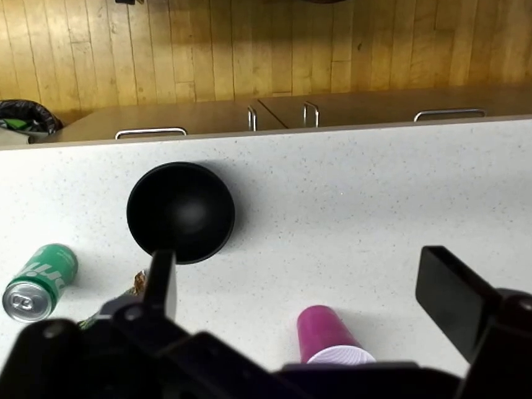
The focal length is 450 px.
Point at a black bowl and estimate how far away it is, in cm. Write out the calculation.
Location: (181, 212)
Edge pixels: (129, 195), (233, 228)
Size in pixels = √((233 − 129)² + (228 − 195)²) = 109 px
Real size ≈ 12.6 cm
Distance from the camera = focal length × real size ÷ size in pixels = 450 × 12.6 ÷ 109 = 52.0 cm
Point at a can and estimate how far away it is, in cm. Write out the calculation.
Location: (44, 279)
Edge pixels: (13, 318), (71, 250)
Size in pixels = √((71 − 13)² + (318 − 250)²) = 89 px
Real size ≈ 10.8 cm
Distance from the camera = focal length × real size ÷ size in pixels = 450 × 10.8 ÷ 89 = 54.6 cm
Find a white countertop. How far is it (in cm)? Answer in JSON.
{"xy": [369, 196], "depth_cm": 57.2}
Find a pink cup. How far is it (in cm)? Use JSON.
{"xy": [325, 336], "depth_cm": 55.7}
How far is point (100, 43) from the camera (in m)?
1.32
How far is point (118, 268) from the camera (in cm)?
60.0
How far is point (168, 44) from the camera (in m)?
1.32
